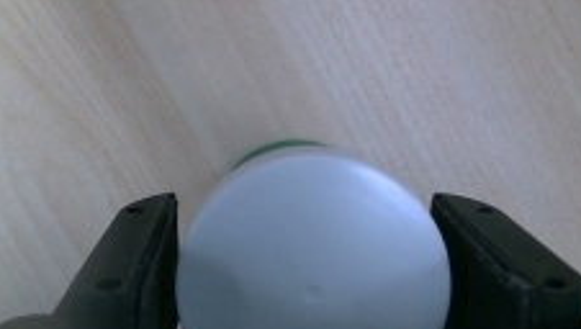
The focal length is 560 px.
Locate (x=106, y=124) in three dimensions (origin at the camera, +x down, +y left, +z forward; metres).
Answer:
(-0.010, 0.046, 0.137)

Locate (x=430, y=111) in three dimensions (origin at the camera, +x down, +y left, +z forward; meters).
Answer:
(-0.013, -0.034, 0.141)

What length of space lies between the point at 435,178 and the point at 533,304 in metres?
0.073

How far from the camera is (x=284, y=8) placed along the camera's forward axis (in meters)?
0.137

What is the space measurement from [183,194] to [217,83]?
1.13 inches

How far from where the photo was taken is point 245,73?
0.138 m

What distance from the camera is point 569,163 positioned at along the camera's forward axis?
0.143m

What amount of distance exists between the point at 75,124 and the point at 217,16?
0.044 meters

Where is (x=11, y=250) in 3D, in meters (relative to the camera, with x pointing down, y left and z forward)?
(0.022, 0.072, 0.138)

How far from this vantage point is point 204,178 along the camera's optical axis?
13.9 cm

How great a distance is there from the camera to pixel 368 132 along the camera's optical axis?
141 millimetres

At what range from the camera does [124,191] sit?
0.138 metres

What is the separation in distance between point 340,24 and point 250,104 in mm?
29

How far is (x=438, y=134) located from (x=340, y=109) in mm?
25

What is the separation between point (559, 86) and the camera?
0.463ft

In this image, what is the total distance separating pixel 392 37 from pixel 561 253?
7.0cm

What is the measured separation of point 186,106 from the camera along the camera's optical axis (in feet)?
0.452

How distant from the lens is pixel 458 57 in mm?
140
